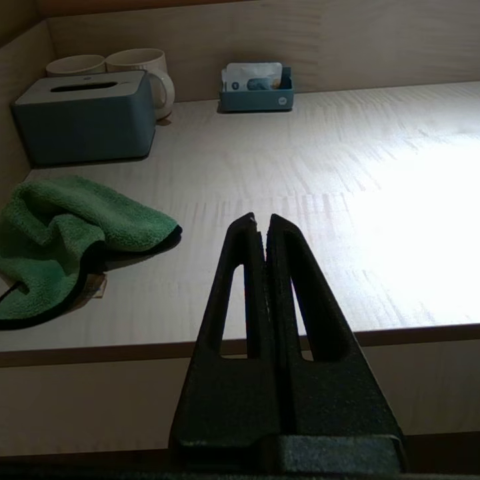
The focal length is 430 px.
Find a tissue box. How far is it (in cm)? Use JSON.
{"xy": [84, 114], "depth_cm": 53.6}
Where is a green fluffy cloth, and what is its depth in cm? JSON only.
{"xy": [69, 219], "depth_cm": 38.6}
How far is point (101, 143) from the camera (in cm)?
56.3
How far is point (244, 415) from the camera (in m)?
0.07
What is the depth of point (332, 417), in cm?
7.2
